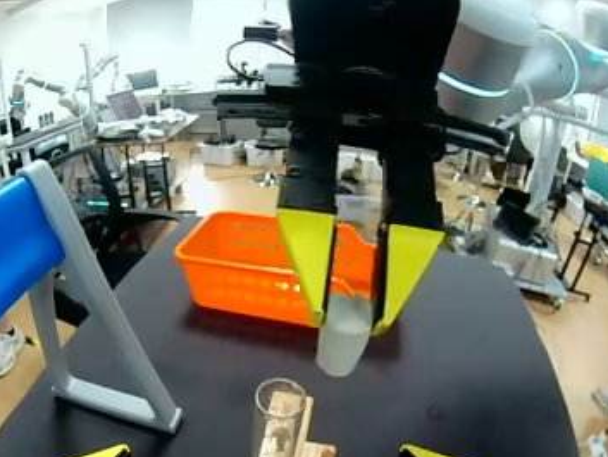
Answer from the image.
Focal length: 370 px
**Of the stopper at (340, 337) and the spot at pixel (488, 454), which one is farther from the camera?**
The spot at pixel (488, 454)

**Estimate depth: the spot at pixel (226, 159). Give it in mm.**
3721 mm

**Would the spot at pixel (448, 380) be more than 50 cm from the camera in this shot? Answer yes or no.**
No

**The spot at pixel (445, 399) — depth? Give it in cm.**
37.5 cm

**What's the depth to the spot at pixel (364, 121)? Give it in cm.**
16.0 cm

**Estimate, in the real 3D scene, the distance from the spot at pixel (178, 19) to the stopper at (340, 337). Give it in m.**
5.946 m

